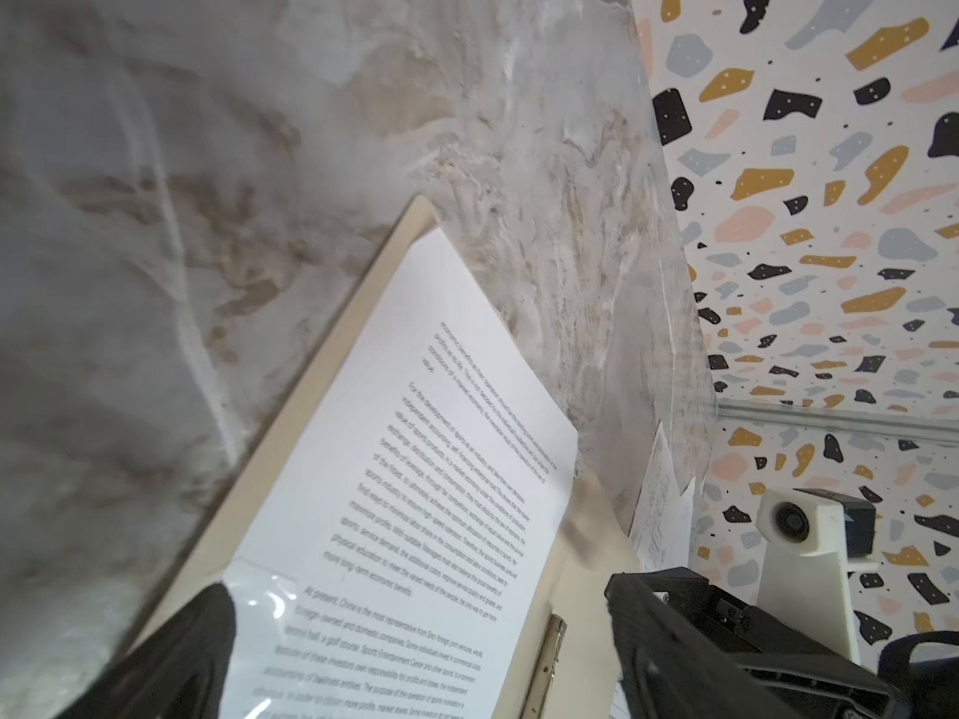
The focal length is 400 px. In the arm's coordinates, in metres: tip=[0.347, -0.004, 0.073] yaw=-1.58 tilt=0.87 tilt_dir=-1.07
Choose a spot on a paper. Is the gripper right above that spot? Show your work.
Paper: at (408, 520)
Going straight down, the gripper lands at: (283, 527)
Offset right in the picture ≈ 0.059 m
Offset up in the picture ≈ -0.015 m
Picture right, in the arm's axes = (cos(yaw), sin(yaw)) = (cos(-1.58), sin(-1.58)) = (-0.009, -1.000)
Picture up, in the arm's axes = (-sin(yaw), cos(yaw)) = (1.000, -0.009)
Move = offset right · picture right + offset up · picture up = 0.059 · (-0.009, -1.000) + (-0.015) · (1.000, -0.009) = (-0.016, -0.059) m
New position = tip + move = (0.347, -0.004) + (-0.016, -0.059) = (0.331, -0.063) m
Distance to move = √((-0.016)² + (-0.059)²) = 0.061 m
Lined up (within 0.02 m)? 0.061 ≥ 0.02, so no
